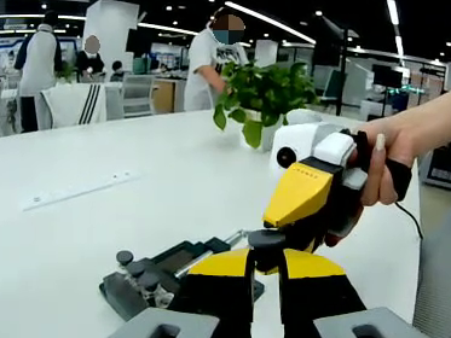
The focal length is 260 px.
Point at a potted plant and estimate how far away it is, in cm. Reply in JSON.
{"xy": [258, 98], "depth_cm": 77.7}
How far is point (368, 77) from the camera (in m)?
4.92
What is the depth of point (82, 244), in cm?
28.7
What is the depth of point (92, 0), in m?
3.88
